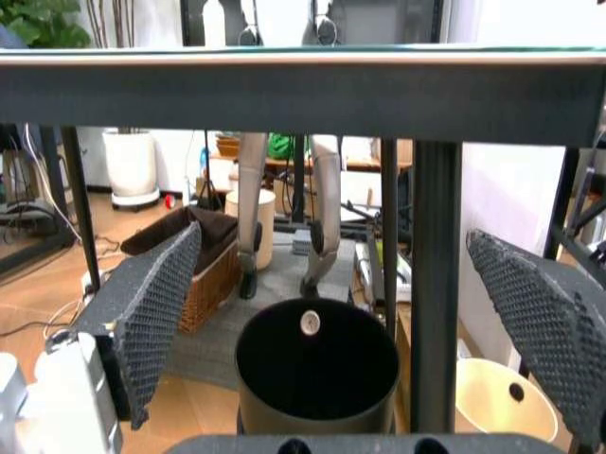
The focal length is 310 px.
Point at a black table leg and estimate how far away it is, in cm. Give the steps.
Position in the image: (436, 222)
Edge pixels: (412, 287), (457, 288)
Size in pixels = sqrt((457 - 412)^2 + (288 - 287)^2) = 45 px
Actual size ≈ 3.9 cm
Distance from the camera = focal length * actual size / size in pixels = 310 * 3.9 / 45 = 26.9 cm
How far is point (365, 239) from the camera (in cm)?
203.6
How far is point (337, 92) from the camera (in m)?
0.22
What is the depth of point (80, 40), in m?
2.58
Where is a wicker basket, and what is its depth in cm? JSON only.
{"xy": [215, 283], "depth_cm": 123.4}
